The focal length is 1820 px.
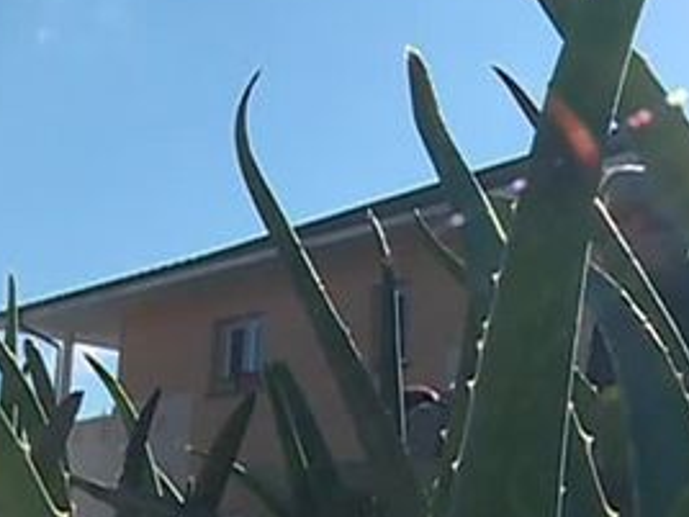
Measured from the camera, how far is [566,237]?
28 cm

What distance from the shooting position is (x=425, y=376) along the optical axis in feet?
38.9

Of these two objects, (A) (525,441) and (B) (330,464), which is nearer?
(A) (525,441)

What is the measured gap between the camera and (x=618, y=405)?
22.0 inches

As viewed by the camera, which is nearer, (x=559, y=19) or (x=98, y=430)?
(x=559, y=19)

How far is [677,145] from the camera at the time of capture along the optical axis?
14.2 inches

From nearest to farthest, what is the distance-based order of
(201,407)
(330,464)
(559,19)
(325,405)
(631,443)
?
(559,19)
(631,443)
(330,464)
(325,405)
(201,407)

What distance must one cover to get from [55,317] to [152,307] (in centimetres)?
162

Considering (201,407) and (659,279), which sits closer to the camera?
(659,279)

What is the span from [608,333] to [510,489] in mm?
195

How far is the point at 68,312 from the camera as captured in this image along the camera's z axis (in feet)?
62.6

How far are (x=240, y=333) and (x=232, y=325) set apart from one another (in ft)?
0.40

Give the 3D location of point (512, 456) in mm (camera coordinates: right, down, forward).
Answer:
(27, 31, 288)

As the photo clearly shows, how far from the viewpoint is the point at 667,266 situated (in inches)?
45.8

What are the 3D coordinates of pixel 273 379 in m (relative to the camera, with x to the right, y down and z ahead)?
(-0.03, 0.05, 0.69)

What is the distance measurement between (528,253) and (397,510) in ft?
0.87

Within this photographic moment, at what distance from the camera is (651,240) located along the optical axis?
4.62ft

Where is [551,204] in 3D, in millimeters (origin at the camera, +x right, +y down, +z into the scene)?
(32, -8, 283)

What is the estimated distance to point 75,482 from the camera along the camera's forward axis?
627 millimetres

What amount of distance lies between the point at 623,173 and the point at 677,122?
0.22 metres

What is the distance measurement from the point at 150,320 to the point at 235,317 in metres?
1.45

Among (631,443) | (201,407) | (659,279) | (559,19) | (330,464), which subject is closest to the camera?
(559,19)

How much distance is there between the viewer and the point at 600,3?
0.28 metres
